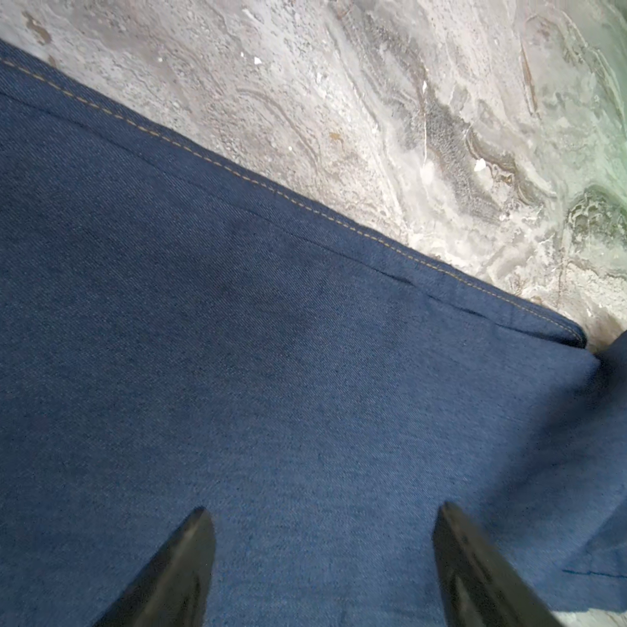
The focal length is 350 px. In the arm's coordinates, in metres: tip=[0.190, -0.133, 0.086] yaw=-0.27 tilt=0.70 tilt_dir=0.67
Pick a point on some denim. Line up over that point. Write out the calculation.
Denim: at (126, 340)
Going straight down, the gripper lands at: (248, 458)
Error right in the image: about -0.050 m
Error up in the image: about 0.048 m
Image right, in the arm's axes = (cos(yaw), sin(yaw)) = (cos(-0.27), sin(-0.27)) = (0.964, -0.267)
Image up, in the arm's axes = (-sin(yaw), cos(yaw)) = (0.267, 0.964)
Move = error right * image right + error up * image up = -0.050 * (0.964, -0.267) + 0.048 * (0.267, 0.964) = (-0.035, 0.060) m
Goal = tip + move = (0.190, -0.133) + (-0.035, 0.060) = (0.155, -0.073) m
Distance to move = sqrt((-0.035)^2 + 0.060^2) = 0.069 m
Lined up to begin with (within 0.02 m)? 0.069 >= 0.02, so no
